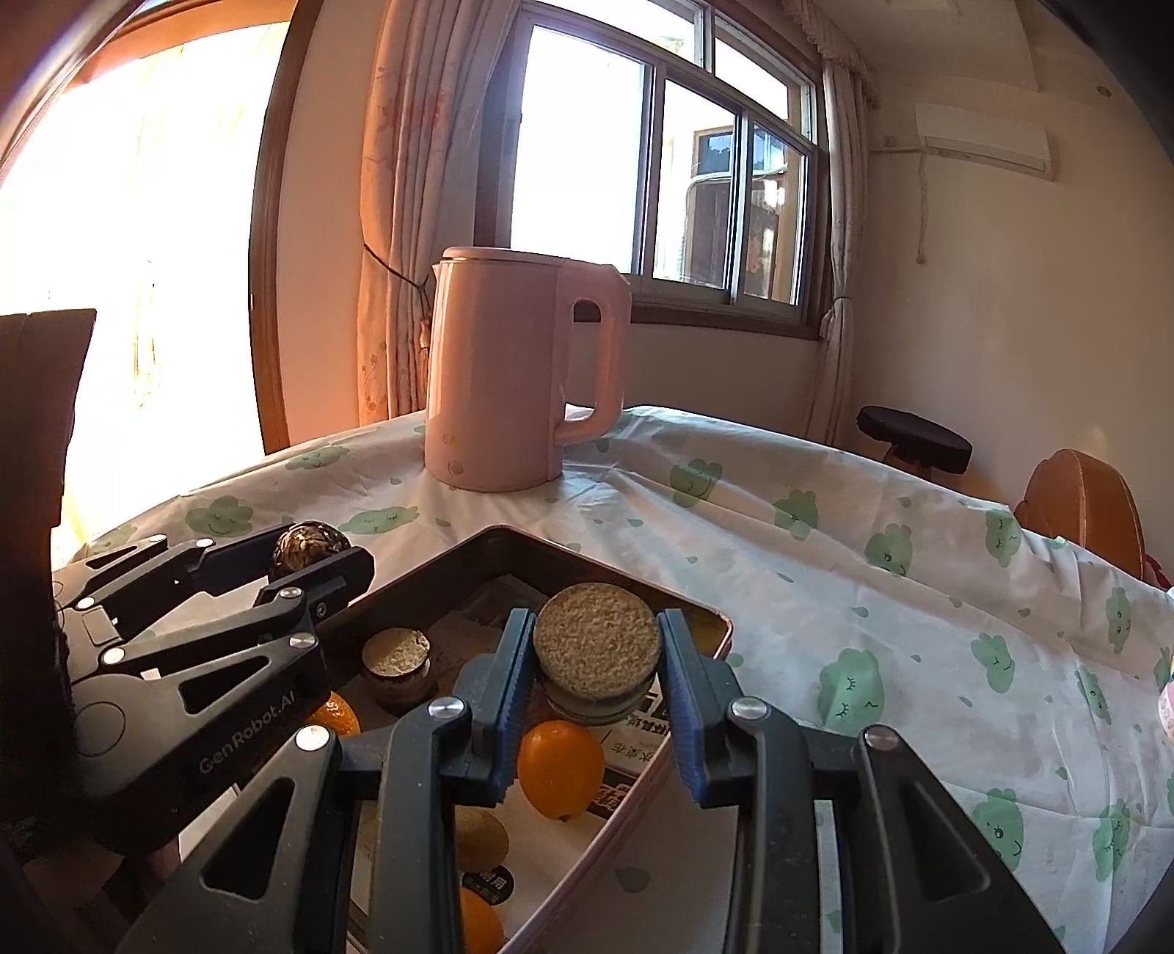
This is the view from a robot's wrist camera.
If we cropped this photo down to only its right half, would the small cork-lidded jar at (397, 665) still be in it?
=> no
If a laser pointer held at the small cork-lidded jar at (397, 665) put its dot on the cork-topped jar at (596, 646), in which direction across the image was it shining, left or right?
=> right
